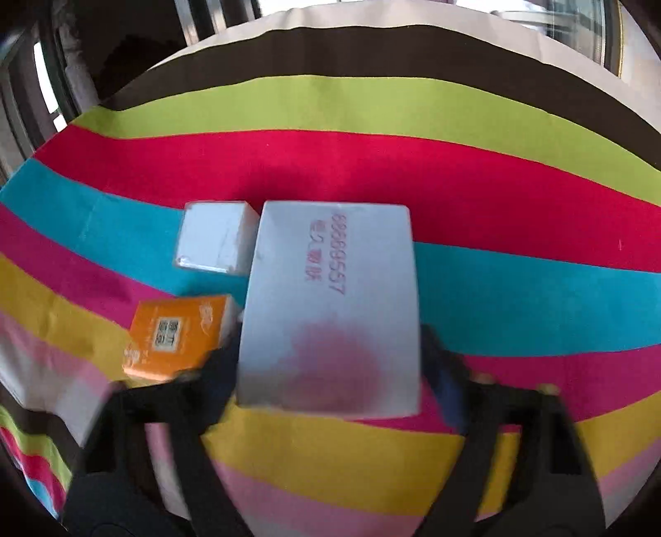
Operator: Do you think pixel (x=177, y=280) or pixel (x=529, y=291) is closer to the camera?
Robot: pixel (x=529, y=291)
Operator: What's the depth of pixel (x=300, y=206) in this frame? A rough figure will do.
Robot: 5 inches
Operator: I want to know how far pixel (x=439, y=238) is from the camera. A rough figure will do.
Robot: 6 inches
